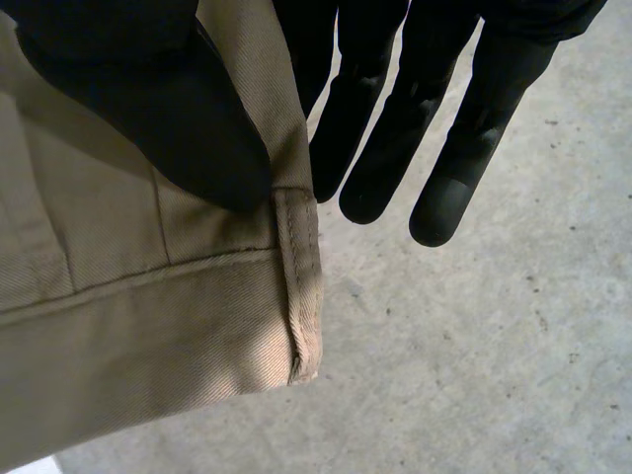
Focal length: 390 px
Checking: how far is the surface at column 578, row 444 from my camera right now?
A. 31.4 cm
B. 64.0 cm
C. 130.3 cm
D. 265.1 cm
B.
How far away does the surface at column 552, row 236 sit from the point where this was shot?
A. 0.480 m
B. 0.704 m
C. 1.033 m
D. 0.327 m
B.
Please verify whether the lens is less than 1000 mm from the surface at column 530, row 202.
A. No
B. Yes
B.
